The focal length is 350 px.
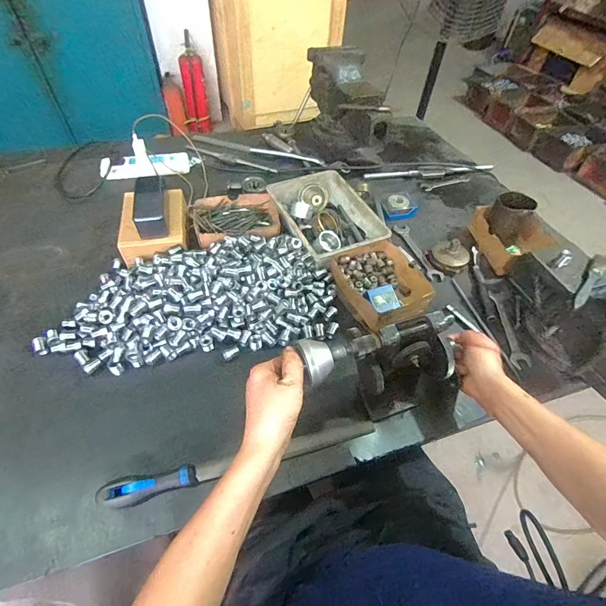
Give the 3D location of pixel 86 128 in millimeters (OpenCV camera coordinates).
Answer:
(-1164, -935, 1885)

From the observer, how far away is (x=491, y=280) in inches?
27.74

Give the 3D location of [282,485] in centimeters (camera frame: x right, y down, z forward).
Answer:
(-2.7, 24.3, 46.6)

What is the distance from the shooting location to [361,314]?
0.64m

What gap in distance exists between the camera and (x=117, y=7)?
68.61 inches

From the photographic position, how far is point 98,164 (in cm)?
86.6

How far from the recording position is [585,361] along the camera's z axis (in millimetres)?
572

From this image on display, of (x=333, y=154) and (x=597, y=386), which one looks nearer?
(x=597, y=386)

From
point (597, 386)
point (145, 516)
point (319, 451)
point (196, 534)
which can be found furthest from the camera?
point (597, 386)

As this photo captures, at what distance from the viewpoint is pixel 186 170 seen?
0.91m

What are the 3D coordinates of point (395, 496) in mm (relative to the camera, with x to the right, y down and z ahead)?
(143, 300, 543)

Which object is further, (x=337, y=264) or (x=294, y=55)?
(x=294, y=55)

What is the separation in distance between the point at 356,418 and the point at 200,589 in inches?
11.39

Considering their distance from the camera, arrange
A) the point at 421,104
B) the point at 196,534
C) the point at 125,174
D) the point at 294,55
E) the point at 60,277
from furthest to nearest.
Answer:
the point at 294,55, the point at 421,104, the point at 125,174, the point at 60,277, the point at 196,534

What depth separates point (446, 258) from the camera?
724 mm

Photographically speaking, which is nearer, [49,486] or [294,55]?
[49,486]

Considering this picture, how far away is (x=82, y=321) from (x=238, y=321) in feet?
0.83

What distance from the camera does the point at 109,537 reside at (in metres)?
0.41

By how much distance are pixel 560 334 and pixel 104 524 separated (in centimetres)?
72.8

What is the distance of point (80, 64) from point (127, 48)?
253 mm

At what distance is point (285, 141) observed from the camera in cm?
99.2

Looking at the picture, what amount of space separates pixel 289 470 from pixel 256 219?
19.86 inches

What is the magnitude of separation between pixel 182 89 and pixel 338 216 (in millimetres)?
1896
